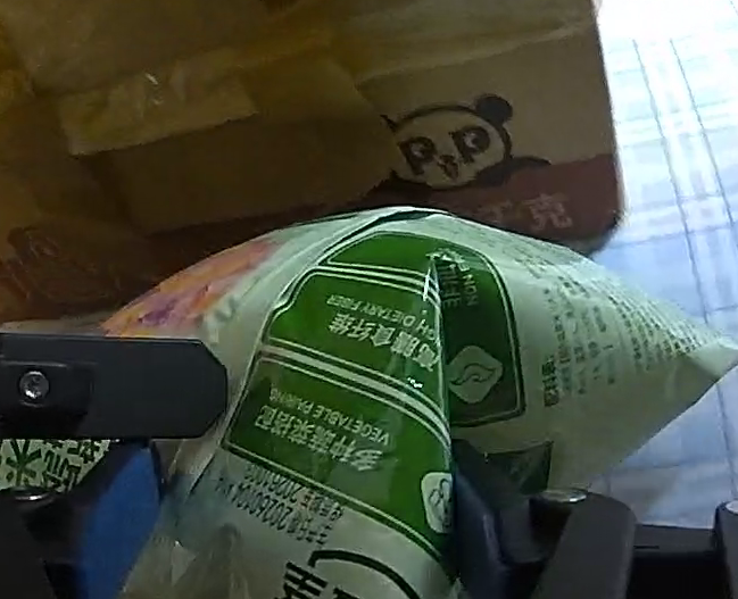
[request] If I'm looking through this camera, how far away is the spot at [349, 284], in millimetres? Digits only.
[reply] 143
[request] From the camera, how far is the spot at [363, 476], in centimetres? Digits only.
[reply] 12.3
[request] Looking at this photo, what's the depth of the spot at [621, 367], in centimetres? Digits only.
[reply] 15.5
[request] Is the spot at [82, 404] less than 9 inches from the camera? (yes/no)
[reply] Yes
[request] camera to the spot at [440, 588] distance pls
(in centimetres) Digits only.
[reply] 11.9
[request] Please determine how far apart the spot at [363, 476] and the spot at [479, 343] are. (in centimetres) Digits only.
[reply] 3.9
